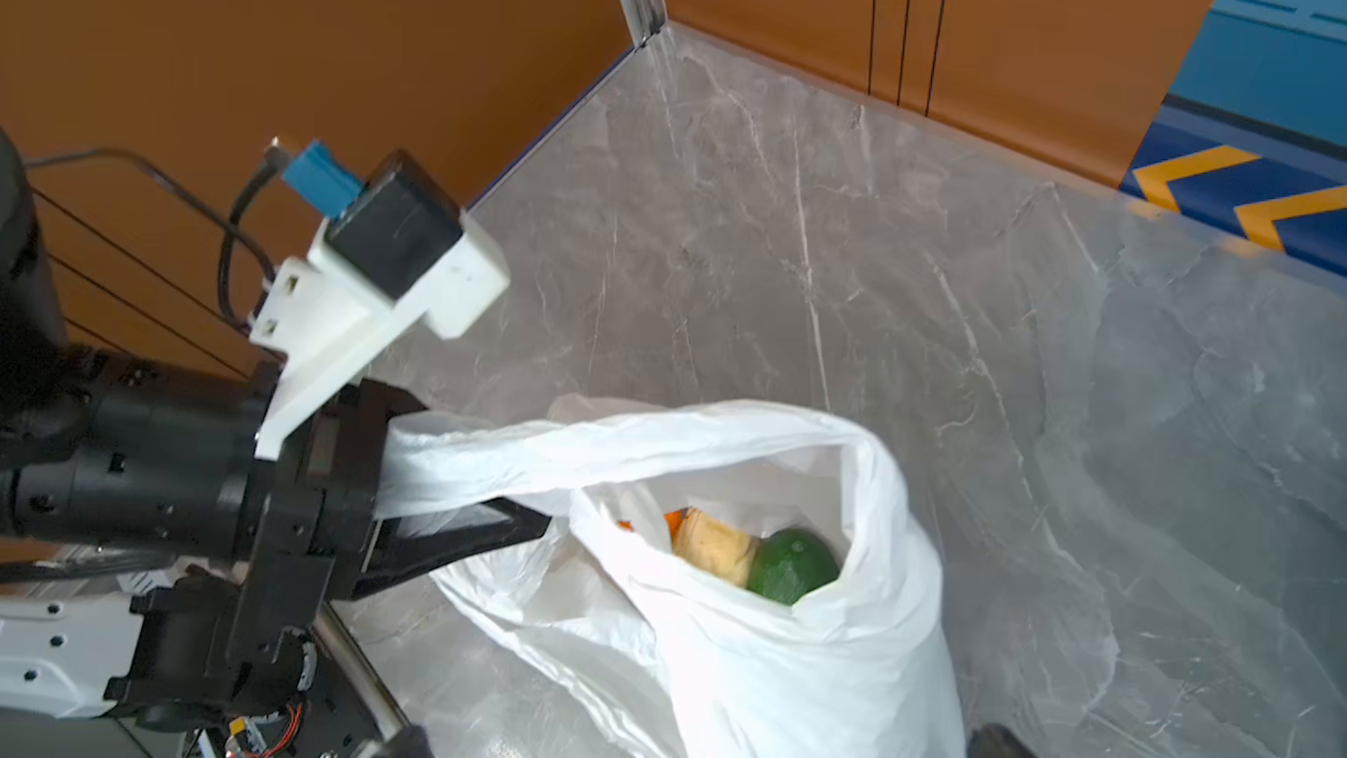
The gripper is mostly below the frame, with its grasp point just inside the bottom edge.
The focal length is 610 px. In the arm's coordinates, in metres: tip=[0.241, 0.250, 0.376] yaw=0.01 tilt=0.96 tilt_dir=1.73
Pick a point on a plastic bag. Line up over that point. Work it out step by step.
Plastic bag: at (788, 716)
Spot straight below the gripper: (775, 746)
Error right in the picture: about 0.006 m
Error up in the picture: about 0.009 m
Picture right, in the arm's axes = (cos(yaw), sin(yaw)) = (cos(0.01), sin(0.01)) = (1.000, 0.010)
Picture up, in the arm's axes = (-sin(yaw), cos(yaw)) = (-0.010, 1.000)
Move = error right * picture right + error up * picture up = 0.006 * (1.000, 0.010) + 0.009 * (-0.010, 1.000) = (0.006, 0.009) m
Goal = tip + move = (0.241, 0.250) + (0.006, 0.009) = (0.247, 0.259) m
Distance to move = sqrt(0.006^2 + 0.009^2) = 0.011 m
Lined up before moving (within 0.02 m)? 0.011 < 0.02, so yes
